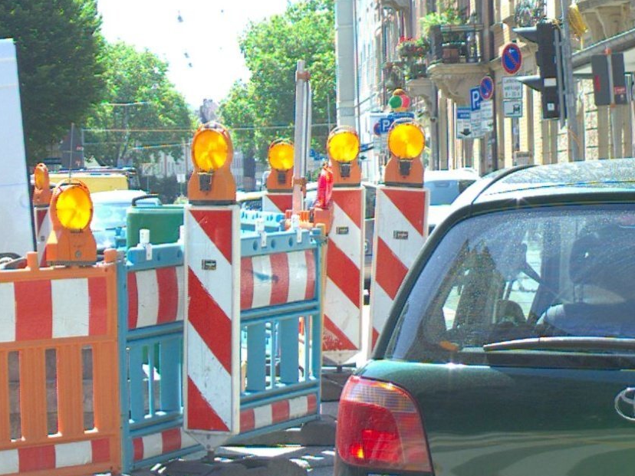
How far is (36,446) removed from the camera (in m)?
11.3

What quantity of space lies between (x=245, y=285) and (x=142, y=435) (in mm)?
885

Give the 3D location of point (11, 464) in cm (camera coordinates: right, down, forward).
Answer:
(-131, 96, 1121)

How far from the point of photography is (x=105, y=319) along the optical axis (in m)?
11.5

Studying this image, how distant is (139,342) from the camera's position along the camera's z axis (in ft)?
38.4

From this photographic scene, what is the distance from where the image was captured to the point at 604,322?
6099 millimetres

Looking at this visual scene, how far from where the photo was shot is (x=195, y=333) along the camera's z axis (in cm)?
1215

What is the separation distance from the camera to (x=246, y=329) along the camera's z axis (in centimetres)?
1209

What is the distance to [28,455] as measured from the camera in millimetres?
11283

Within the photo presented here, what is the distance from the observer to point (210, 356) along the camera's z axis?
472 inches

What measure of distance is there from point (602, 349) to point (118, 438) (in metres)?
5.80

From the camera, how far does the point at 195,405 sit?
12.2 m

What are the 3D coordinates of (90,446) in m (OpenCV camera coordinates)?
(-0.99, 0.90, 11.46)

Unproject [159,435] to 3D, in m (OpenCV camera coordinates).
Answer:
(-0.71, 0.88, 11.80)
